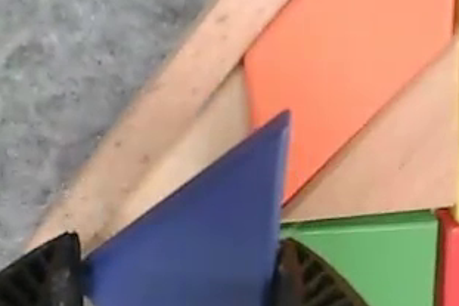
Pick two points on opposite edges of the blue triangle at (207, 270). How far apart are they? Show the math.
Physical size ≈ 3.2 cm
Opposite edges: (91, 254), (271, 280)
Apparent size = sqrt((271 - 91)^2 + (280 - 254)^2) = 182 px
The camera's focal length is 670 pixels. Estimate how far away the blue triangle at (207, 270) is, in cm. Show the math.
Depth = focal length * physical size / apparent size = 670 * 3.2 / 182 = 11.8 cm
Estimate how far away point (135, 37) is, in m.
0.13
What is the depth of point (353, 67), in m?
0.12
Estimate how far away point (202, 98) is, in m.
0.13
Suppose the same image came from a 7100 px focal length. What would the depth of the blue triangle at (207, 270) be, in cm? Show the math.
Depth = focal length * physical size / apparent size = 7100 * 3.2 / 182 = 124.8 cm
